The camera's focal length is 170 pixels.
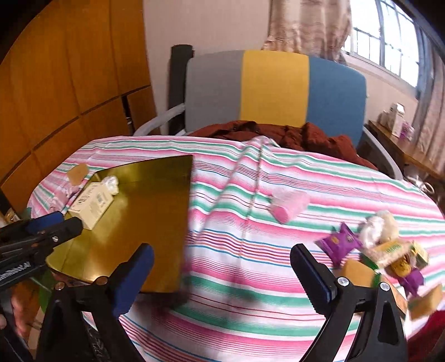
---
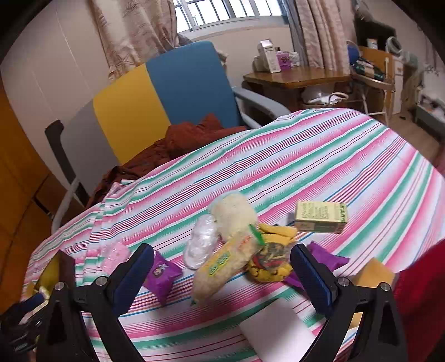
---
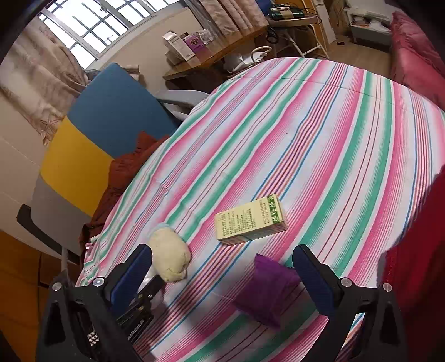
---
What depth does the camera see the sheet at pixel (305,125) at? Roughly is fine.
22 cm.
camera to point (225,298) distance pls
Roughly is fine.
17 cm.
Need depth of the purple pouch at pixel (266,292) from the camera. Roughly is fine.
13 cm.
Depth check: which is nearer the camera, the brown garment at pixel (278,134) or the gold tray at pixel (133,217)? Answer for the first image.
The gold tray.
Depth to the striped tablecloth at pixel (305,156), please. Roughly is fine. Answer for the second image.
31 cm.
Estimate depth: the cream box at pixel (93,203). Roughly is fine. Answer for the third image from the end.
28 cm.
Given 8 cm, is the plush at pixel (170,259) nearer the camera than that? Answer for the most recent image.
No.
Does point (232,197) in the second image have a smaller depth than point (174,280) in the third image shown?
No.
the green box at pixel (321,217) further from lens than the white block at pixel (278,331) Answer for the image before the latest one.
Yes.
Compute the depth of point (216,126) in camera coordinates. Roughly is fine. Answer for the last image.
32 cm.
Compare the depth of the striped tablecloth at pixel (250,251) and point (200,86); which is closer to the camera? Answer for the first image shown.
The striped tablecloth at pixel (250,251).
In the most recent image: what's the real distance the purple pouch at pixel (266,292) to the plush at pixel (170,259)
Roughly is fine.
12 cm.
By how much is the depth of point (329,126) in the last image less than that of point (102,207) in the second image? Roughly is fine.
21 cm.
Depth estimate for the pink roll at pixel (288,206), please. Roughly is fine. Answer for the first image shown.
26 cm.
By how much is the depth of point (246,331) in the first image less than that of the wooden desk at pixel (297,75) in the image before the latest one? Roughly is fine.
56 cm.
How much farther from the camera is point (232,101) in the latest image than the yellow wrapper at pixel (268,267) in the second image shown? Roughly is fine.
18 cm.
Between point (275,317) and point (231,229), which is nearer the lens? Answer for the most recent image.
Point (275,317).
